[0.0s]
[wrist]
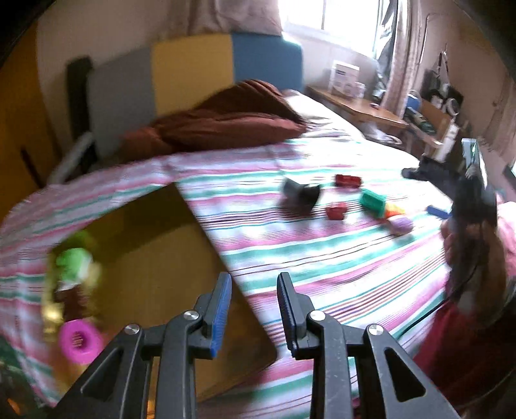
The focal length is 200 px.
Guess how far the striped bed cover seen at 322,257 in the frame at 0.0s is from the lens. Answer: About 27.6 cm.
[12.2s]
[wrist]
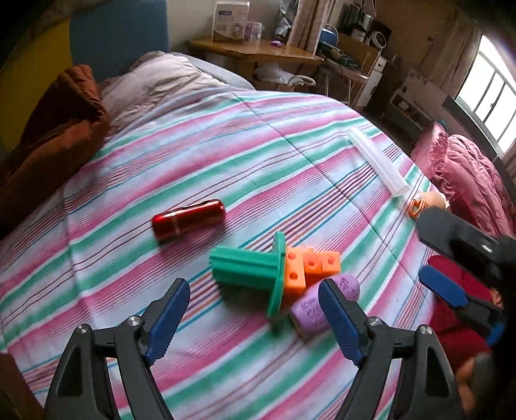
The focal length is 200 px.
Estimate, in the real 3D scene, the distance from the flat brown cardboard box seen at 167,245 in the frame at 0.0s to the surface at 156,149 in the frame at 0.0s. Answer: About 28.4 cm.
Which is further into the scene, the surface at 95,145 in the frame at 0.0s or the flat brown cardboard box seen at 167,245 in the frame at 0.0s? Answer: The surface at 95,145 in the frame at 0.0s.
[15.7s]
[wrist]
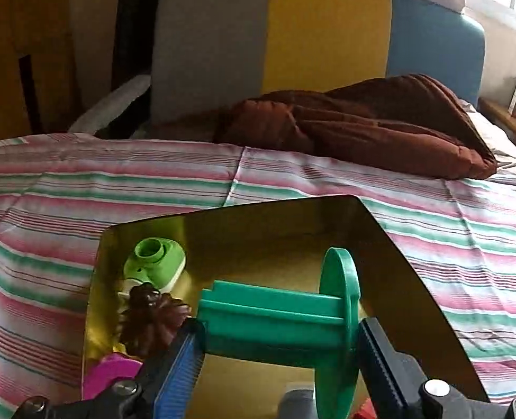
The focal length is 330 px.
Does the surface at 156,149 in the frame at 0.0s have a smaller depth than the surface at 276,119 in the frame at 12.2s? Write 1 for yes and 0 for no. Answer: 0
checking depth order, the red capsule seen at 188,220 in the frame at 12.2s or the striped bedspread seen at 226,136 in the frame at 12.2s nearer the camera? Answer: The red capsule.
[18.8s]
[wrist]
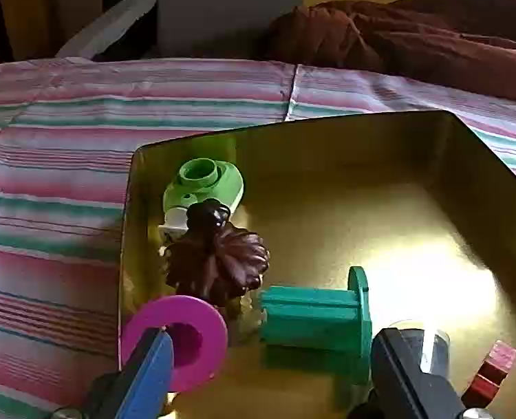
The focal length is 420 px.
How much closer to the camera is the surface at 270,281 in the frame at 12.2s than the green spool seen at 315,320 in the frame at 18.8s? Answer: 7.0 cm.
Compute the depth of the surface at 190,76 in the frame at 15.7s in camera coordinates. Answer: About 97.7 cm.
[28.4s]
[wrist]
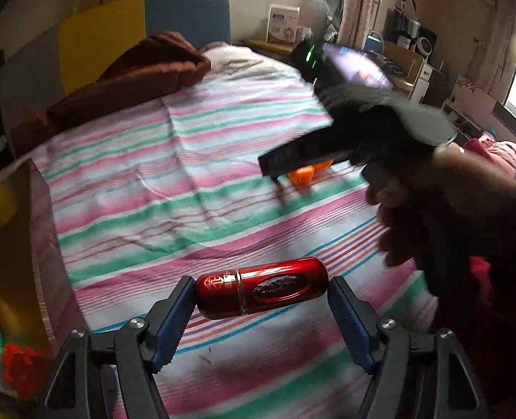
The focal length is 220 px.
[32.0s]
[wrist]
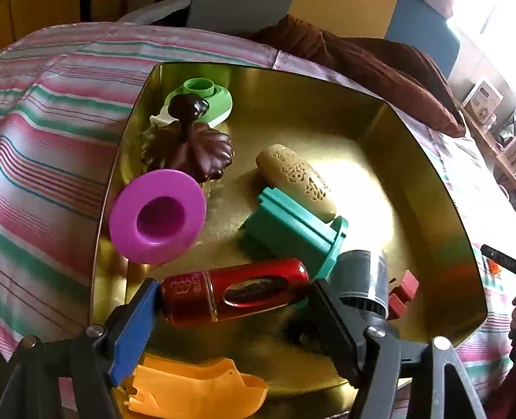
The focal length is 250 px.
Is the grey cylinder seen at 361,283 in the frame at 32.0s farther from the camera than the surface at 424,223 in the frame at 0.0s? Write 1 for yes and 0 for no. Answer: 0
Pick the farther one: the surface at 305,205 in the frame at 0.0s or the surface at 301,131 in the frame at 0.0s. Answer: The surface at 301,131 in the frame at 0.0s.
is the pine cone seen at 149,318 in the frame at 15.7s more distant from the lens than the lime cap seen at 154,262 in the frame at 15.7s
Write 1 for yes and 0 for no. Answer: 0
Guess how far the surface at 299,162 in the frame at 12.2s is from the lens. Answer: About 26.3 cm.
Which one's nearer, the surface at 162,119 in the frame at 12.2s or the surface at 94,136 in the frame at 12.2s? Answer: The surface at 94,136 in the frame at 12.2s.
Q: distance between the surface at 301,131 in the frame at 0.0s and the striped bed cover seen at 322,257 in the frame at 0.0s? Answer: About 32.9 cm.
